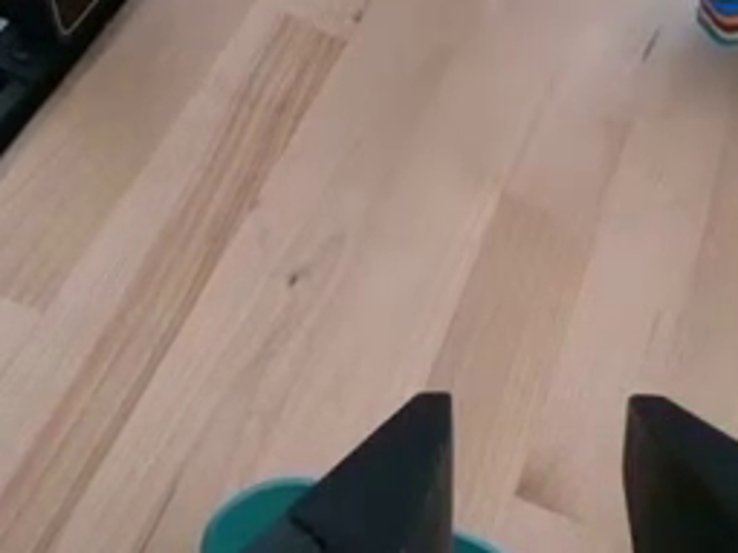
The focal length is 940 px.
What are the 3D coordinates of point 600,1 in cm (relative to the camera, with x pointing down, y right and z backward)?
(-14.9, 12.6, -49.9)

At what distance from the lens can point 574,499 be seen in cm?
36.7

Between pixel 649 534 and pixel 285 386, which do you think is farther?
pixel 285 386

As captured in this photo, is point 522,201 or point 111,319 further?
point 522,201

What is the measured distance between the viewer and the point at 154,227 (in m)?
0.392

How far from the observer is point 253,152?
41.7cm

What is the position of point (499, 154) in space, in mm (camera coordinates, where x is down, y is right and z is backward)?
(-57, 62, -439)

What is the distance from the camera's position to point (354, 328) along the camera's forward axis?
1.266ft

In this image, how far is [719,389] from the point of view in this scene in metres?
0.401

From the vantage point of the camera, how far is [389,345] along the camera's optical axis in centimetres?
38.4

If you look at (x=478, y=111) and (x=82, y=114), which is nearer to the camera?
(x=82, y=114)

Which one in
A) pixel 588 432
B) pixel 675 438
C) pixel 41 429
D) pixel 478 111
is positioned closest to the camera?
pixel 675 438

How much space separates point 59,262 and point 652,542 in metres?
0.324

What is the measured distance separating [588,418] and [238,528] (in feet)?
0.526

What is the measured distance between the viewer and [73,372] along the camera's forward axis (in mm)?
359

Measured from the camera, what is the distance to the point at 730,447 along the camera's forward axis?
82mm

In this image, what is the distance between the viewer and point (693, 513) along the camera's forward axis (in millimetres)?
80

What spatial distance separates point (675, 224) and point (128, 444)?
0.264 m

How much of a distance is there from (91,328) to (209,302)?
0.148 feet

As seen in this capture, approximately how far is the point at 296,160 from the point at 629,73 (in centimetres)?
18.6

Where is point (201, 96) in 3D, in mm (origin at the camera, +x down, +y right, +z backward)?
(-80, -74, -426)

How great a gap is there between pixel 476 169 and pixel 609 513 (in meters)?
0.164

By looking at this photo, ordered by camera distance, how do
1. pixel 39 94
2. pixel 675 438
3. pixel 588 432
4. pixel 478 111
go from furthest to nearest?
pixel 478 111 > pixel 39 94 > pixel 588 432 > pixel 675 438
